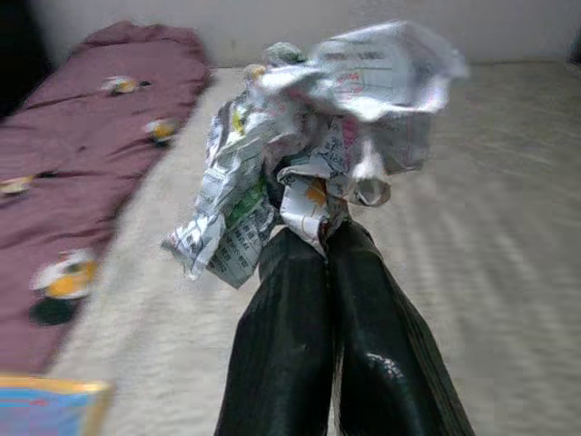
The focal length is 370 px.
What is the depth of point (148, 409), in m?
0.409
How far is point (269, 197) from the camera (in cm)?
9.9
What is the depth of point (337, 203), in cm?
9.1
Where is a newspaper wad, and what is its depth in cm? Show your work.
Position in the image: (329, 122)
Opposite edges: (184, 267), (423, 28)
Span in the image = sqrt((423 - 184)^2 + (267 - 28)^2) = 338 px
Actual span: about 7.9 cm
Distance = focal length * actual span / span in the image = 370 * 7.9 / 338 = 8.6 cm
